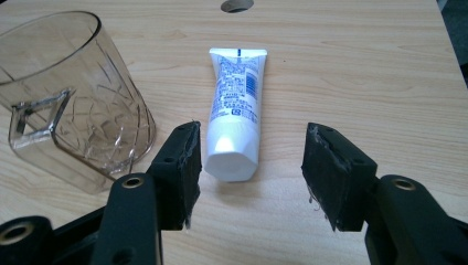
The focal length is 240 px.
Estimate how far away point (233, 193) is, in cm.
17.3
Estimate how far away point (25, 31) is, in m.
0.16
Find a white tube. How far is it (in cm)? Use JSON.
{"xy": [233, 135], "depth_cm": 15.5}
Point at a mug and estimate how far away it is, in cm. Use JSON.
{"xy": [83, 127], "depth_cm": 15.0}
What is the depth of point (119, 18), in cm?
38.7
